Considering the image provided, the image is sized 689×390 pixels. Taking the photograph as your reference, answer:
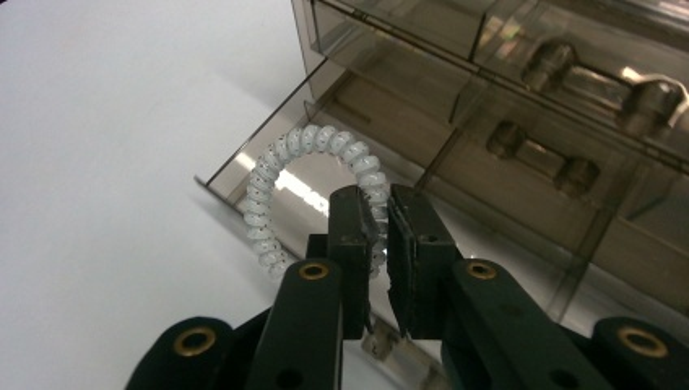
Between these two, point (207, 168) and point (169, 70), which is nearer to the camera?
point (207, 168)

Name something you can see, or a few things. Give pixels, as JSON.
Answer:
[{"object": "pulled-out bottom drawer", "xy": [338, 166]}, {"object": "hair tie", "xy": [314, 190]}]

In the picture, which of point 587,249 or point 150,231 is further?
point 150,231

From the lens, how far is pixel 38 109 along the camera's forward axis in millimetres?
219

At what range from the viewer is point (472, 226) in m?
0.165

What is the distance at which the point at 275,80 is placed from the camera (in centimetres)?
21.6

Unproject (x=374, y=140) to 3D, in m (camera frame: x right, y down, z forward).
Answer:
(0.017, -0.030, 0.191)

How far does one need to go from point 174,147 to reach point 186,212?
0.141 feet

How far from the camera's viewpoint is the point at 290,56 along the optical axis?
224 mm

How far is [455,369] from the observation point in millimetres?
69

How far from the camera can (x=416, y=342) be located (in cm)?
13.2

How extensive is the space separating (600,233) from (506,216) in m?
0.040

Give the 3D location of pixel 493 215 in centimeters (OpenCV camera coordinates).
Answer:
(7.1, 0.9, 16.7)

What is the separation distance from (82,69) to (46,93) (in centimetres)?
2.6

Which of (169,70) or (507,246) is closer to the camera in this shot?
(507,246)

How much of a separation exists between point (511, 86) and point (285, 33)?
0.166 metres

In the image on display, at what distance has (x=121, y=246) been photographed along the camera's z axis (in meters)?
0.175

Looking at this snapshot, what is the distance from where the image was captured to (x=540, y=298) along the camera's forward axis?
0.150m
